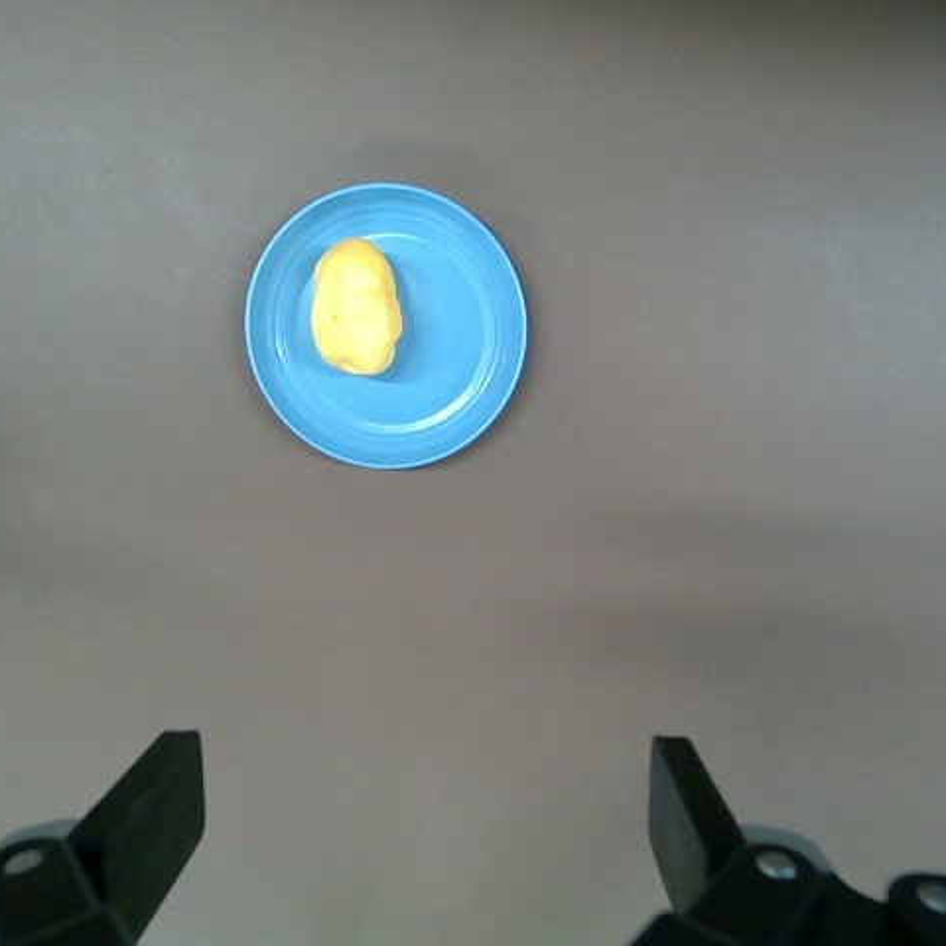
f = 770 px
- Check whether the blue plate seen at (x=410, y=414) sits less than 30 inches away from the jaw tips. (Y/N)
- Y
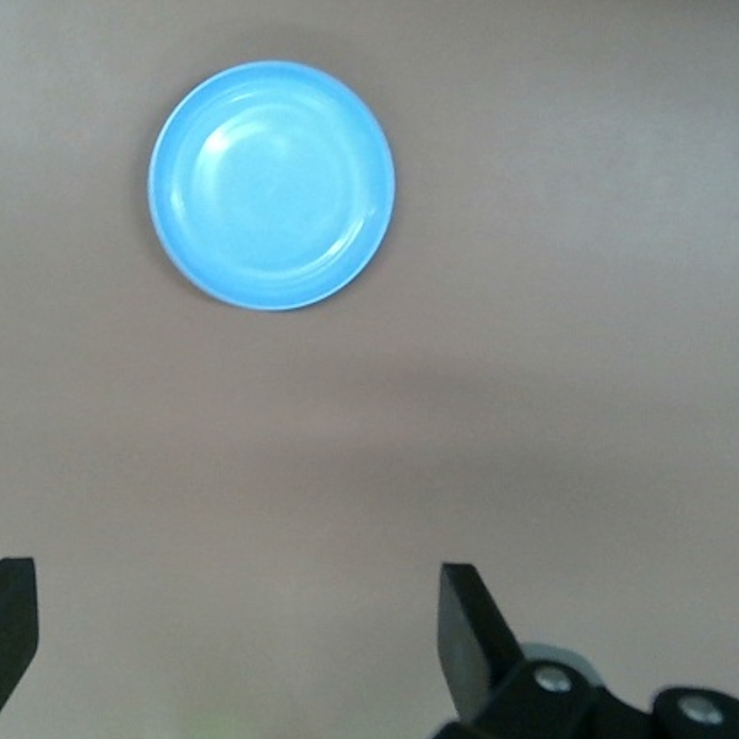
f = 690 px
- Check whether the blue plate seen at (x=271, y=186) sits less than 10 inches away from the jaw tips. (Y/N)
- N
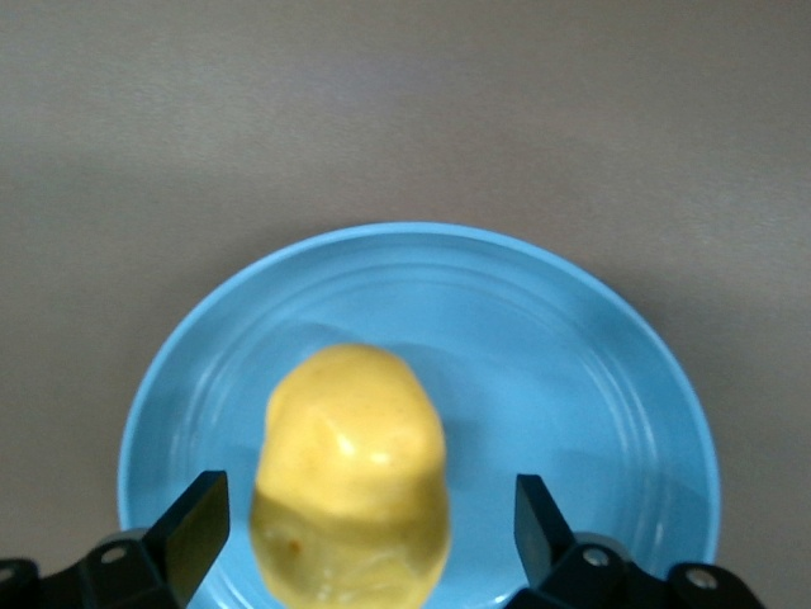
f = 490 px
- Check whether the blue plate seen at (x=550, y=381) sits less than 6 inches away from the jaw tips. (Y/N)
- Y
